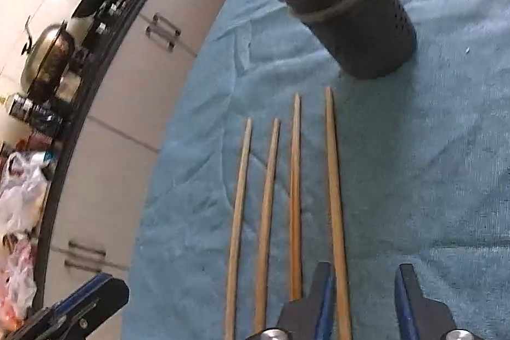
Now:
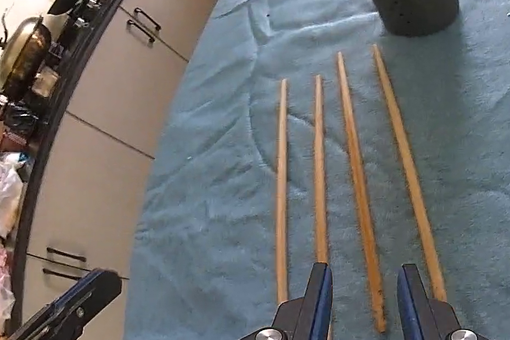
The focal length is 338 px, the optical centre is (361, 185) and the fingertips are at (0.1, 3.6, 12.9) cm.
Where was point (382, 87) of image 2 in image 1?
[326, 135]
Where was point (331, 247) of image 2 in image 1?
[268, 288]
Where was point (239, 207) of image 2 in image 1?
[207, 238]
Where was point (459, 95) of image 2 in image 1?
[395, 149]
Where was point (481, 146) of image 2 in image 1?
[406, 206]
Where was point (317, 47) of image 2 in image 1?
[282, 85]
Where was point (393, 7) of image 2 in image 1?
[337, 52]
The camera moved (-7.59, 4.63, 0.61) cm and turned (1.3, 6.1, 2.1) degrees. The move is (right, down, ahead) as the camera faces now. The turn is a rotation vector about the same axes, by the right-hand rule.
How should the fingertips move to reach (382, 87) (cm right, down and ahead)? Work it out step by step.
Same point in image 1: (326, 135)
Lens distortion: small
Without the rotation = (326, 135) rotated by (-1.3, -6.1, -2.1) degrees = (288, 144)
Parallax in x = 288 − 382 = -94 px
Pixels from centre = 288 − 361 = -73 px
Depth = (focal length × move right − pixels from centre × move ahead) ÷ parallax = (338 × (-7.59) − (-73) × 0.61) ÷ (-94) = (-2565.42 − (-44.53)) ÷ (-94) = -2520.89 ÷ (-94) = 26.8 cm
Right of the camera ≈ 1.7 cm
Down from the camera ≈ -8.1 cm
From the fingertips = (right, down, depth) − fingertips = (1.7, -8.1, 26.8) − (0.1, 3.6, 12.9) = (1.6, -11.7, 13.9) cm
Would closing now pinch that exact spot? no
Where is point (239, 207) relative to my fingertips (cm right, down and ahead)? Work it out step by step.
Same point in image 1: (207, 238)
Lens distortion: too large to triangulate
Estimated depth ≈ 28.1 cm
Right of the camera ≈ -10.7 cm
Down from the camera ≈ 1.9 cm
From the fingertips = (right, down, depth) − fingertips = (-10.7, 1.9, 28.1) − (0.1, 3.6, 12.9) = (-10.8, -1.7, 15.2) cm
Would closing now pinch that exact spot? no
